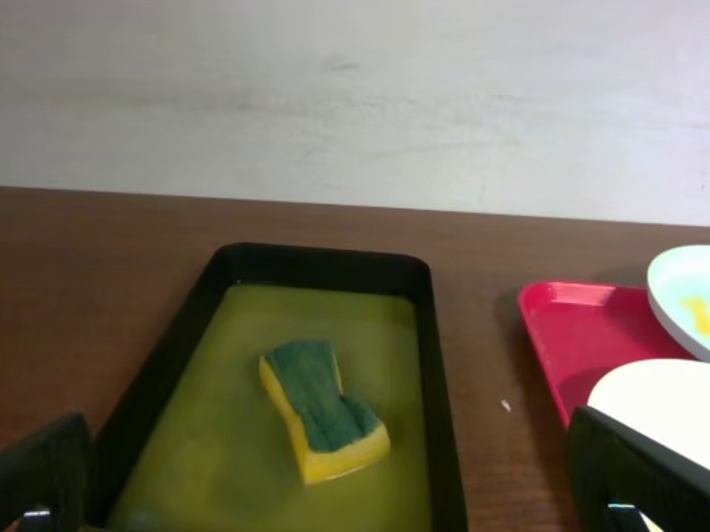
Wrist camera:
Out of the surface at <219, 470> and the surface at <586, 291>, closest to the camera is the surface at <219, 470>.
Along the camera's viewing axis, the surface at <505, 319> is 430 mm out.
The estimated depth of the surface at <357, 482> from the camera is 275 mm.
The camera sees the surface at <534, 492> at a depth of 281 mm.
